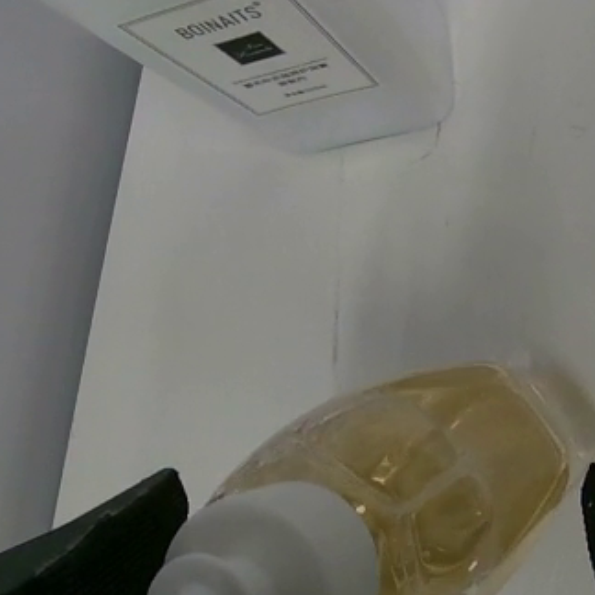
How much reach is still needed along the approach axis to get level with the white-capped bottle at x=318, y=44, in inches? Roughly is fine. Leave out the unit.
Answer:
5
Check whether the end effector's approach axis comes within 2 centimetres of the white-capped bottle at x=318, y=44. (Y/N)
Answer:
N.
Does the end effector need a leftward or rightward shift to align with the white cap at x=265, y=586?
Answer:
left
